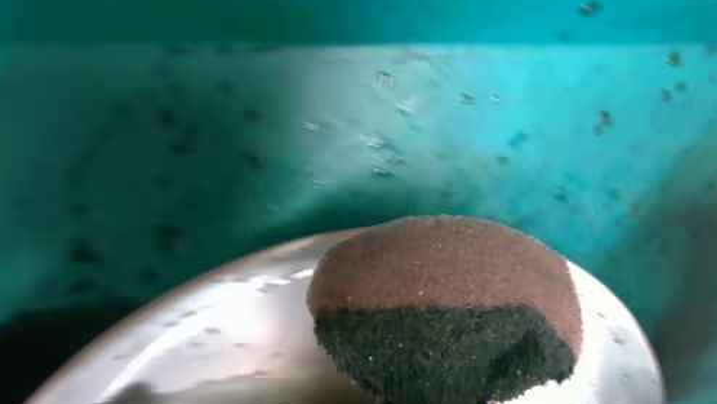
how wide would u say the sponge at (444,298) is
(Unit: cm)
4.3cm
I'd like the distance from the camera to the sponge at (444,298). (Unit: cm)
7.4cm
